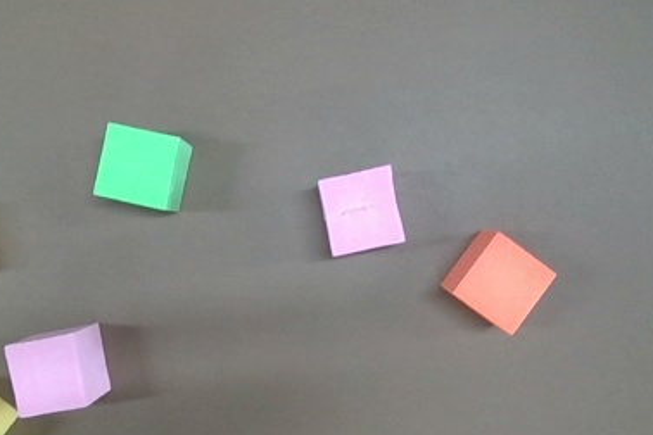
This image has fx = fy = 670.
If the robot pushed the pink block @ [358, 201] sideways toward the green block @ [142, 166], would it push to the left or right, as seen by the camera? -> Left.
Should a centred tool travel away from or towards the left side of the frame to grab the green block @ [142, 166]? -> Towards.
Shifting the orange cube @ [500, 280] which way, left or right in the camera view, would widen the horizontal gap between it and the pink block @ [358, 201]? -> Right.
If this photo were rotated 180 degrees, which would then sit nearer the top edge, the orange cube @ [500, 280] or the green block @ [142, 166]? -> The orange cube.
